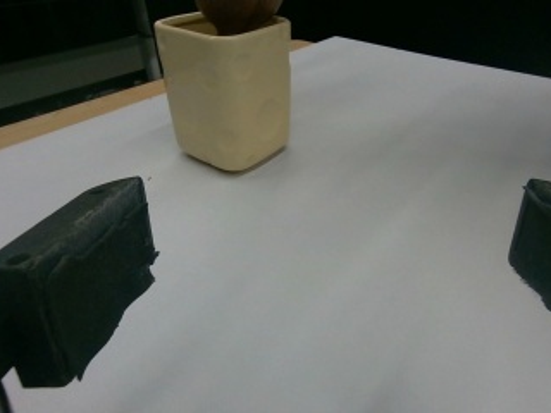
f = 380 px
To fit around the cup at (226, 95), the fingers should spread 9.7 cm.
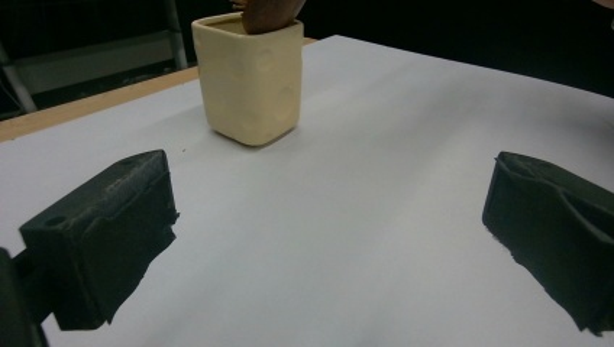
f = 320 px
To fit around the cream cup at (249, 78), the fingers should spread 9.7 cm.
